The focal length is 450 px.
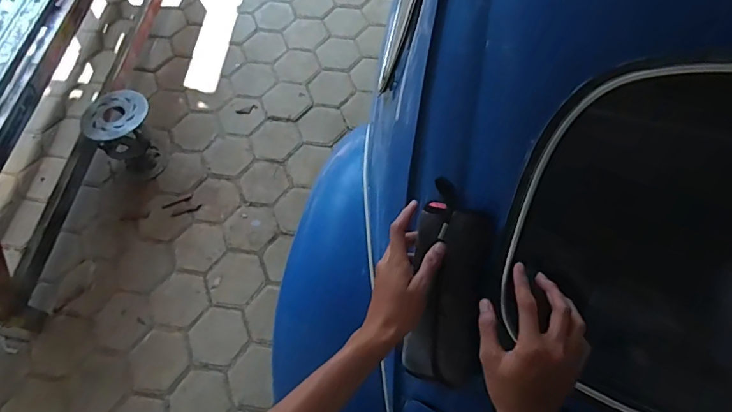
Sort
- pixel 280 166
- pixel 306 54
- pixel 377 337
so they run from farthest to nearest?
1. pixel 306 54
2. pixel 280 166
3. pixel 377 337

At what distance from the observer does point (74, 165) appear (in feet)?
5.357

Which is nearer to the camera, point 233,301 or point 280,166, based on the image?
point 233,301

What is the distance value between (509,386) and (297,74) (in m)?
1.768

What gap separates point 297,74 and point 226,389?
1.303 m

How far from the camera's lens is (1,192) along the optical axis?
1.675 metres

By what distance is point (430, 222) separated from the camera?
1.741ft

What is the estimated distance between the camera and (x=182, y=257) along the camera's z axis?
1.637 m

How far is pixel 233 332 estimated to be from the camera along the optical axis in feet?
4.871

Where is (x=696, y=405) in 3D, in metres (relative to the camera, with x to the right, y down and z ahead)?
(0.546, 0.330, 0.737)

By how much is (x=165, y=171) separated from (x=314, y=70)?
0.761 meters

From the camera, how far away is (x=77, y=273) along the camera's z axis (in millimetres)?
1560

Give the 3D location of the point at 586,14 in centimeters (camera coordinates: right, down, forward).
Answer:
(77.2, -66.7, 156.0)

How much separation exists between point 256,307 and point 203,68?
114.0cm

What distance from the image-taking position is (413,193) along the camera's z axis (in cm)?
59.4

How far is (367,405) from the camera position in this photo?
0.832 metres

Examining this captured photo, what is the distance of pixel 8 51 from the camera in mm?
1380

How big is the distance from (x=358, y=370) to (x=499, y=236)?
21.9 cm

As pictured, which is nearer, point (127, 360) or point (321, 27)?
point (127, 360)

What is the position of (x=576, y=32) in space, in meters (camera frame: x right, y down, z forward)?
(0.733, -0.602, 1.553)

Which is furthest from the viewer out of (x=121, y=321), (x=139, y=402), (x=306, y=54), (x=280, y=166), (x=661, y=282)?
(x=306, y=54)

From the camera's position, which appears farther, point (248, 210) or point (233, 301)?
point (248, 210)

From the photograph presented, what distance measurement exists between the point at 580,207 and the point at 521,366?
20.93 inches
